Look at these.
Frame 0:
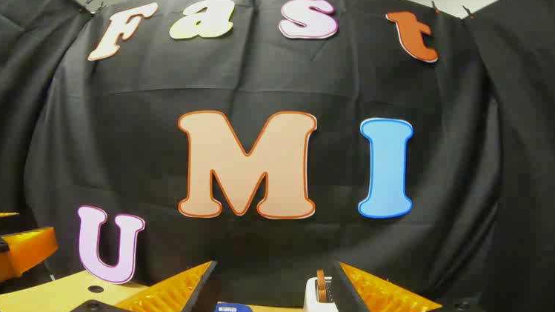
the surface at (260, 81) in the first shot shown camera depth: 678 mm
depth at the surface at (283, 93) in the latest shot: 665 mm
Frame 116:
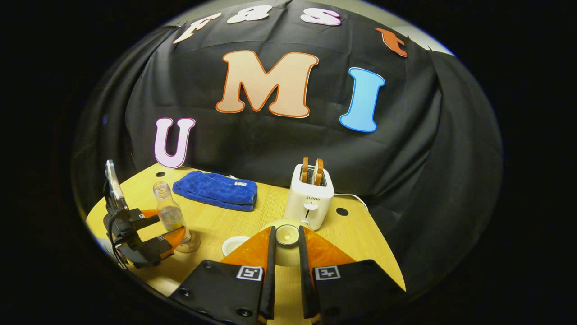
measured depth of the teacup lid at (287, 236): 132 mm
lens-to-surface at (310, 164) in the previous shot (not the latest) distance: 638 mm
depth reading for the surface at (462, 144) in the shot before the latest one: 579 mm
